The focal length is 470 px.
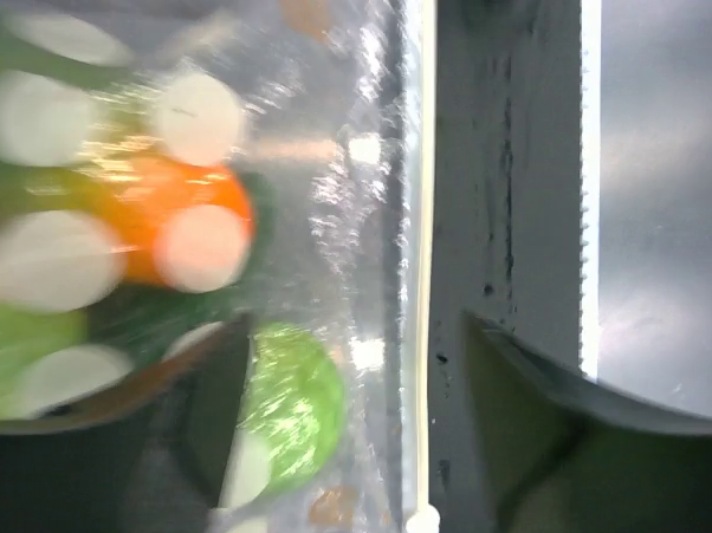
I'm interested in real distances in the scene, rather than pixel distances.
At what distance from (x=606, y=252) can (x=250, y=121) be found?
0.24m

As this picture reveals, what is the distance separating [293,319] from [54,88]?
0.515 feet

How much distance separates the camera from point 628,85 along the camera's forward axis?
0.984ft

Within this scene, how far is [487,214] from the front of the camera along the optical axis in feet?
0.92

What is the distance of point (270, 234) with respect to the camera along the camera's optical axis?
0.25 m

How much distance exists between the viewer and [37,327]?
0.436 feet

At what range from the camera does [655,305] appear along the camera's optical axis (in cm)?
31.8

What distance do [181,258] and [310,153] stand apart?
12.4cm

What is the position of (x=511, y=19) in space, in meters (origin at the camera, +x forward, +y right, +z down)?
(0.274, 0.093, -0.148)

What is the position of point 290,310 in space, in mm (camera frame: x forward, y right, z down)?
(256, -36, 24)

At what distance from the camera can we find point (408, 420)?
27.9cm

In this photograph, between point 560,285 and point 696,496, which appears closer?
point 696,496

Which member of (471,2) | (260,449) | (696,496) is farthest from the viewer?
(471,2)

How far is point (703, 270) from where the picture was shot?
1.072 feet

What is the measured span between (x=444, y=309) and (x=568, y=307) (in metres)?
0.09

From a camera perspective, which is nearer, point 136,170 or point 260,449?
point 136,170

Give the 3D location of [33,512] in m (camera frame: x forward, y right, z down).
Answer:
(0.056, -0.039, 0.030)

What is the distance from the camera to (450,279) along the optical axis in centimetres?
27.8

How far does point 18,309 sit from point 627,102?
34.4cm

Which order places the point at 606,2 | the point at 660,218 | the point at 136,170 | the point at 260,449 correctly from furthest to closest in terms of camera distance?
the point at 660,218
the point at 606,2
the point at 260,449
the point at 136,170

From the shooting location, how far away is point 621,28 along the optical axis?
0.30 m

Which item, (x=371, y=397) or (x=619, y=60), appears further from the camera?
(x=619, y=60)

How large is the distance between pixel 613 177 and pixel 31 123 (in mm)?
313
